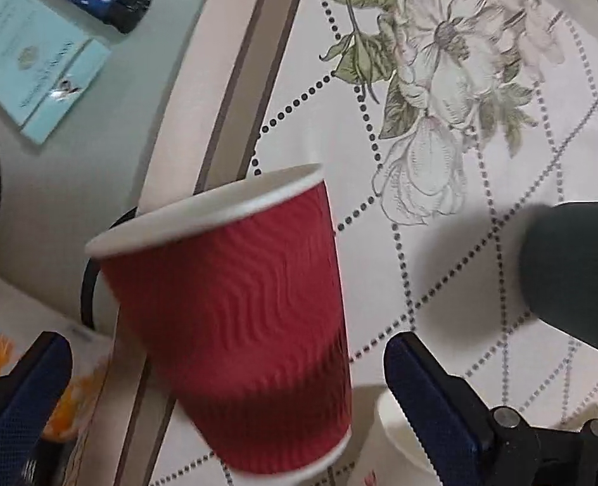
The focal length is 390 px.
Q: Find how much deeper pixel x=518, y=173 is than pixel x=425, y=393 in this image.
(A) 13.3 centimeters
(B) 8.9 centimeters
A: (B) 8.9 centimeters
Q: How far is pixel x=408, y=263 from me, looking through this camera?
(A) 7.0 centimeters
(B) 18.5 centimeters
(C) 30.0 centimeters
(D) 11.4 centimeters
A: (B) 18.5 centimeters
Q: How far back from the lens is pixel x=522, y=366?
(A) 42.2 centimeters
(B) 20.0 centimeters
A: (B) 20.0 centimeters
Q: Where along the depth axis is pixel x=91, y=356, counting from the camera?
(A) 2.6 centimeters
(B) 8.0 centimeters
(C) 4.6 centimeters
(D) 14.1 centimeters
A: (D) 14.1 centimeters
